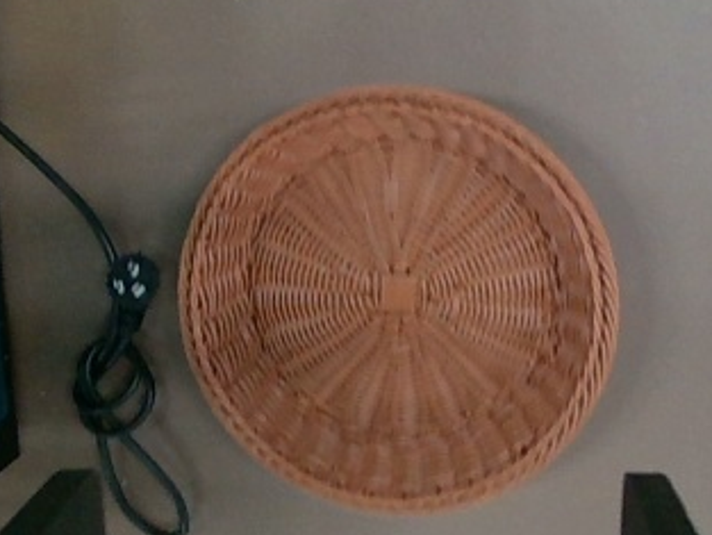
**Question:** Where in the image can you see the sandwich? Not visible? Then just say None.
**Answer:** None

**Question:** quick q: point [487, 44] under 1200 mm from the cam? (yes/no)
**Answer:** Yes.

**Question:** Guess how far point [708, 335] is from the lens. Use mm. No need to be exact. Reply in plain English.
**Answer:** Roughly 611 mm.

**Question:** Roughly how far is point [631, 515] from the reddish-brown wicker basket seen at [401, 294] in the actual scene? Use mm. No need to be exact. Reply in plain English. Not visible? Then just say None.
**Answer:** It's about 489 mm.

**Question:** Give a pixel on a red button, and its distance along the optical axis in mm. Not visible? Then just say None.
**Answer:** None

